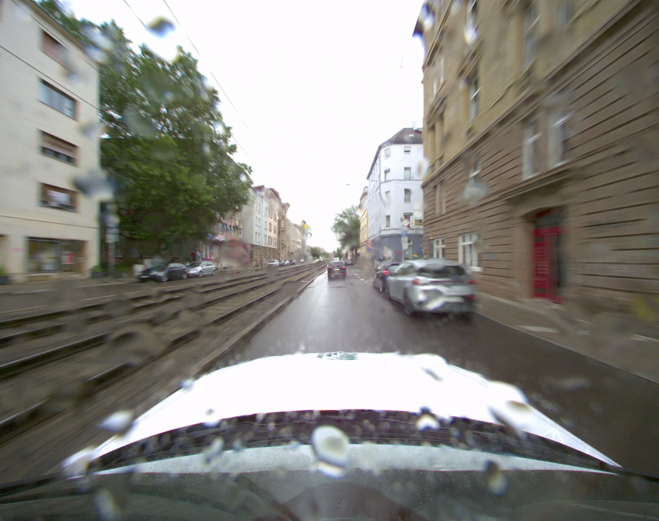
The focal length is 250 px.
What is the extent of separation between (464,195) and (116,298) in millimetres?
15616

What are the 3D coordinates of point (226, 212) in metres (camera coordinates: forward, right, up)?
(30.54, -13.30, 5.68)

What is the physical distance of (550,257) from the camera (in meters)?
7.33

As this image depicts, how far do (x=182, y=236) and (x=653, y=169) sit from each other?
107 ft

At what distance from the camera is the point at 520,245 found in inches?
323

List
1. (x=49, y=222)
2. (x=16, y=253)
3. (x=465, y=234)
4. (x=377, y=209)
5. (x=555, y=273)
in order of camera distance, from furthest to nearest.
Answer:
(x=377, y=209) → (x=49, y=222) → (x=16, y=253) → (x=465, y=234) → (x=555, y=273)

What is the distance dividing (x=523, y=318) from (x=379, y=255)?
29.5 metres

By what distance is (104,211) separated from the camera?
2193cm

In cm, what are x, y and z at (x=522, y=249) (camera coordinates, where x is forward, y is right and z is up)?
(819, 627, 32)

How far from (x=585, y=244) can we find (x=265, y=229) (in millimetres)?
54539

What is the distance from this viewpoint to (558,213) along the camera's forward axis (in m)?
6.81

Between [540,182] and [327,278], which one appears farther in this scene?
[327,278]

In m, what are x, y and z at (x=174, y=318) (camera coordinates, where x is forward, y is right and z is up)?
(6.52, -4.22, -1.54)

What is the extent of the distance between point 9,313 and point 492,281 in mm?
16155

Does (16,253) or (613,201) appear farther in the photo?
(16,253)

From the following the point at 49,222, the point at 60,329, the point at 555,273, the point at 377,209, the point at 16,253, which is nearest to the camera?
the point at 60,329

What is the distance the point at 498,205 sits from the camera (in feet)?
30.6

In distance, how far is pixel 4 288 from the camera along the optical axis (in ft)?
42.2

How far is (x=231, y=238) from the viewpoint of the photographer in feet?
134

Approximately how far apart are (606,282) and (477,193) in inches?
265

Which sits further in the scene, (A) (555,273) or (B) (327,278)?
(B) (327,278)

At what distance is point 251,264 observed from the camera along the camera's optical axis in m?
48.6

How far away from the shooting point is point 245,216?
4869 cm
